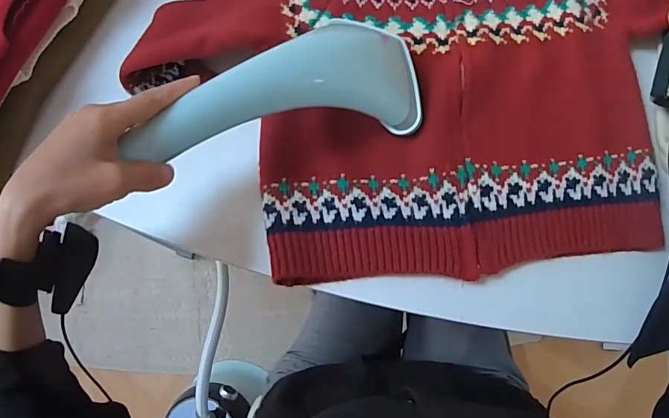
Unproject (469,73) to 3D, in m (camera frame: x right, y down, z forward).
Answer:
(0.119, -0.121, 0.386)

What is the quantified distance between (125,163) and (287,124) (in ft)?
0.56

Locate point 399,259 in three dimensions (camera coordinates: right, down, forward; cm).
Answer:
(5.1, 4.2, 37.1)

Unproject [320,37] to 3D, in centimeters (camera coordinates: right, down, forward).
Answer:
(-1.4, -13.9, 36.0)

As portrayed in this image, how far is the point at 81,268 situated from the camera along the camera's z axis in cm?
29.9

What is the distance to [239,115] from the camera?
33.9 cm

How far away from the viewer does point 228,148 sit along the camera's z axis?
0.42 m

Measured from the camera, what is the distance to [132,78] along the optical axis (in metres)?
0.43

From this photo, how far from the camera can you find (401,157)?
38.9cm

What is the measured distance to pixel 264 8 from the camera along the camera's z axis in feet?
1.44

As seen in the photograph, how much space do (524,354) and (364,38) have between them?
3.040 feet

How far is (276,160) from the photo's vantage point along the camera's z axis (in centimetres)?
40.7

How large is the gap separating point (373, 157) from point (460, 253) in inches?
4.34

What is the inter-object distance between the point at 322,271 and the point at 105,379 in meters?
1.12

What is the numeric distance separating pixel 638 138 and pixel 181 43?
0.44m

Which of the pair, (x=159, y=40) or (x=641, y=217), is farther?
(x=159, y=40)

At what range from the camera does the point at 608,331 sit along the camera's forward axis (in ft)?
1.08

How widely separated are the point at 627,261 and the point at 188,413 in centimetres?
86.6

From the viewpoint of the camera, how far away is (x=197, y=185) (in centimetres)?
41.3

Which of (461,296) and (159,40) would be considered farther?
(159,40)
